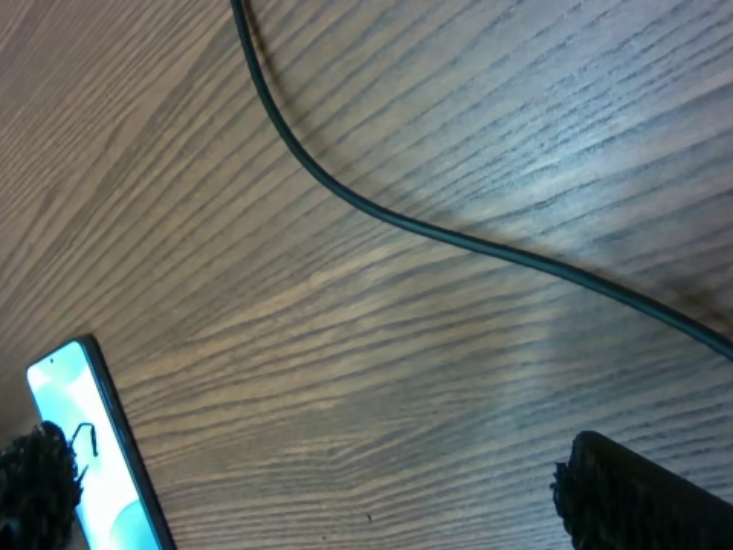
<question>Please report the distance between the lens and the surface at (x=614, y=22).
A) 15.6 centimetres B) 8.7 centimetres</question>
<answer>A)</answer>
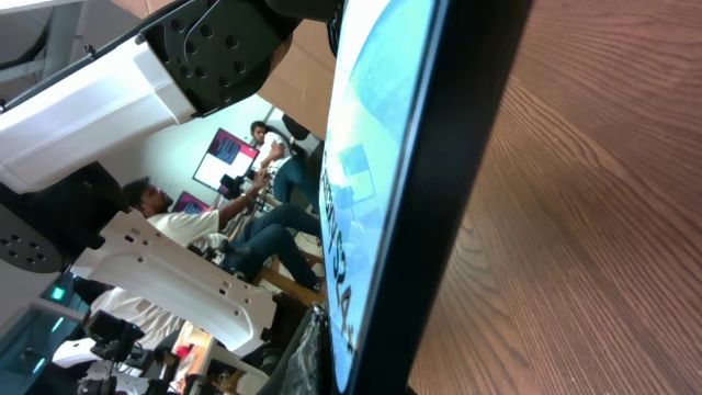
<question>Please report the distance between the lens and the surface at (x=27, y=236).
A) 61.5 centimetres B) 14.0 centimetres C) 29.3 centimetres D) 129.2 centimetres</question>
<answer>C)</answer>
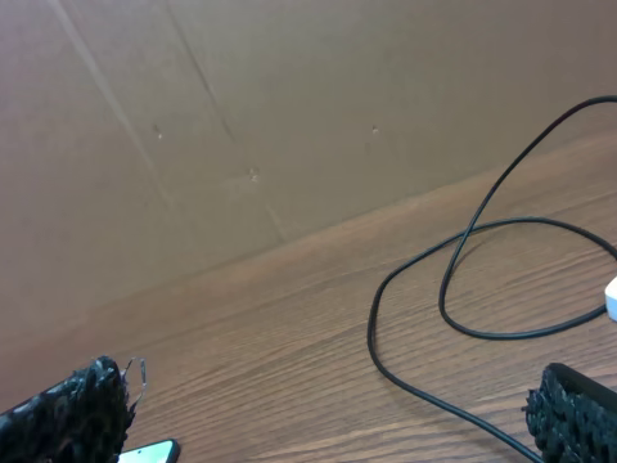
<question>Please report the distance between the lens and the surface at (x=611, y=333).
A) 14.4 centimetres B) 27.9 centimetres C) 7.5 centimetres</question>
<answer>B)</answer>
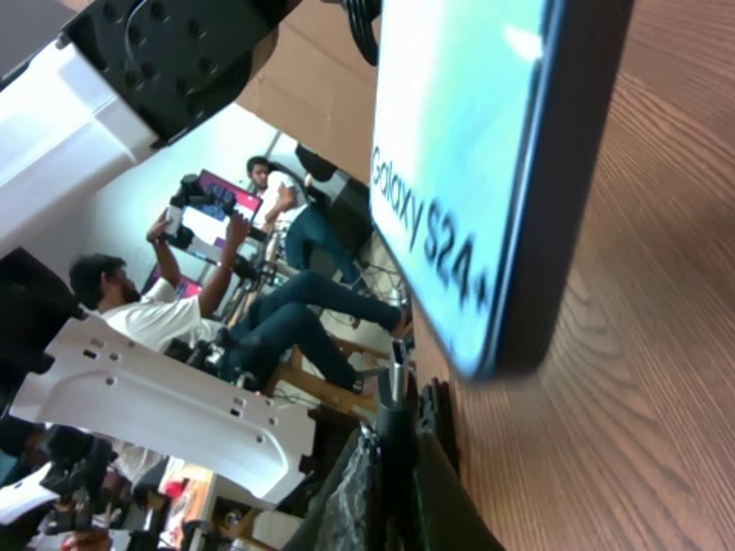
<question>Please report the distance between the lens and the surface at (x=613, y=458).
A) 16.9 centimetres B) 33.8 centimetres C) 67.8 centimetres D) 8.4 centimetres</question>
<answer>B)</answer>
